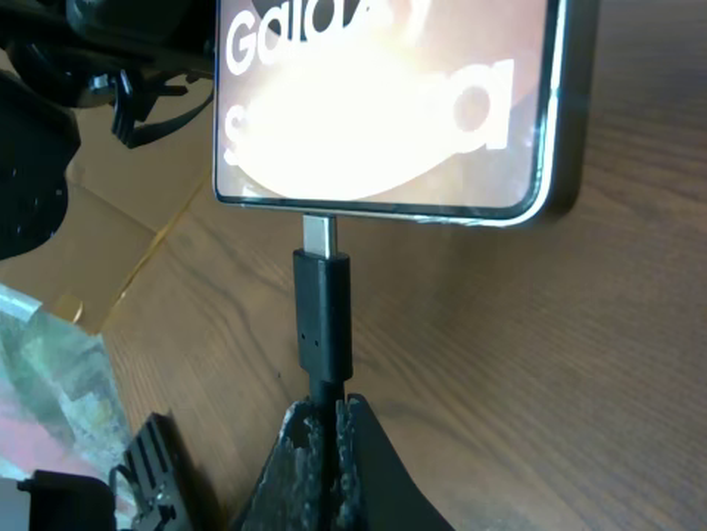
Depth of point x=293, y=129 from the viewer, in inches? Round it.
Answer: 3 inches
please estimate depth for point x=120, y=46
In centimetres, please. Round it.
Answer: 12 centimetres
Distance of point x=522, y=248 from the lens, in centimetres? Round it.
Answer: 36 centimetres
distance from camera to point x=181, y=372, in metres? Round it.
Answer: 0.57 metres
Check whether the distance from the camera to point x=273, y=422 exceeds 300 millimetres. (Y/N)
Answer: Y
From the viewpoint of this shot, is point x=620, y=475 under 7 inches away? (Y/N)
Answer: N
